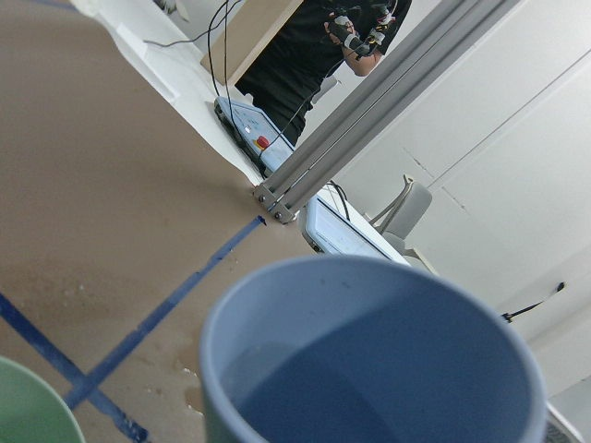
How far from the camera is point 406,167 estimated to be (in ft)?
8.036

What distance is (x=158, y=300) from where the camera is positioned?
13.85 inches

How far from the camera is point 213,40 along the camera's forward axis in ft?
4.281

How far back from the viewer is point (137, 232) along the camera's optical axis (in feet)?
1.278

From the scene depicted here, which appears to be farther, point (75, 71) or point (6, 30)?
point (75, 71)

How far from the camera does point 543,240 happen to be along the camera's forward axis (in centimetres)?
239.0

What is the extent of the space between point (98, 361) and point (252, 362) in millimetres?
152

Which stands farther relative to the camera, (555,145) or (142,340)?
(555,145)

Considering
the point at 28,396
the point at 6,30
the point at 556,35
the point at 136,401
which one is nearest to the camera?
the point at 28,396

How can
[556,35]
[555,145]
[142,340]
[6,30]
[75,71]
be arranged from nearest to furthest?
[142,340] < [6,30] < [75,71] < [556,35] < [555,145]

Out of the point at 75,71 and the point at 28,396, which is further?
the point at 75,71

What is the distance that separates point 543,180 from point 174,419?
8.135 ft

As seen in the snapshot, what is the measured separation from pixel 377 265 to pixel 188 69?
41.04 inches

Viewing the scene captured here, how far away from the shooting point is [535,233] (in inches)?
94.10

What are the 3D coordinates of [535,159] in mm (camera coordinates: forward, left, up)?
(2276, -1273, 325)

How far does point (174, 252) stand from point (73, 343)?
0.476 feet

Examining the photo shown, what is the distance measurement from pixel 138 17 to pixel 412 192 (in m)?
1.082

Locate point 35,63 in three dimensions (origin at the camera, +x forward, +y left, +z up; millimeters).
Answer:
(455, 279, 168)

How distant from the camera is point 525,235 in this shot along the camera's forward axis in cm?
240.2

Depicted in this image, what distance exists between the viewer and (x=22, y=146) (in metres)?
0.360

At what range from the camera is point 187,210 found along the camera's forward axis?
471 mm

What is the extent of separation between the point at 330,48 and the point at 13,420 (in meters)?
1.529

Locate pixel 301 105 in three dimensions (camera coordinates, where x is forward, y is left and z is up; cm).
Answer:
(158.4, -1.8, 42.5)
